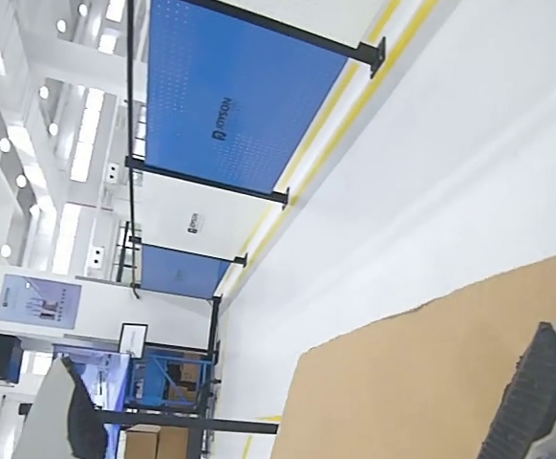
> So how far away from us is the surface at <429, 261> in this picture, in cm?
154.4cm from the camera.
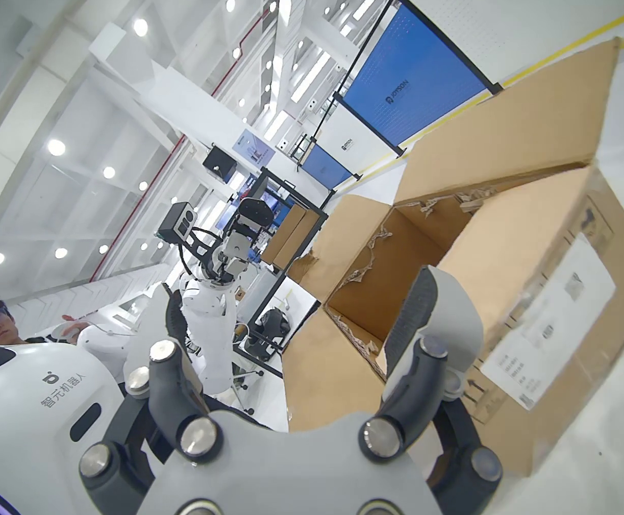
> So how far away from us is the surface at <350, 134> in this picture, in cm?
350.8cm from the camera.
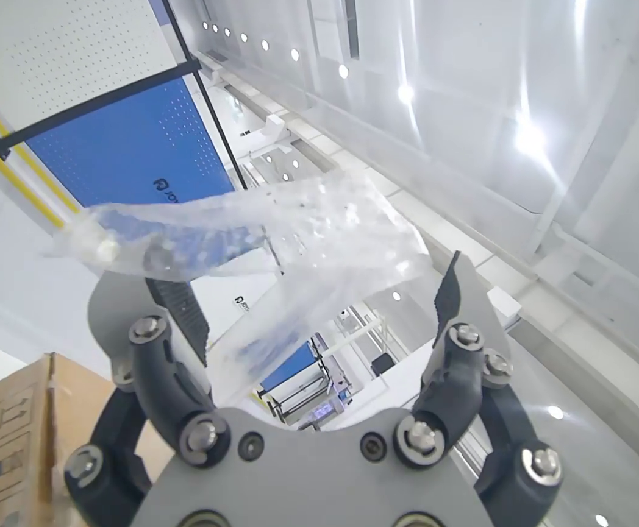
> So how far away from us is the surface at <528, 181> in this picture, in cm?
622.5cm from the camera.
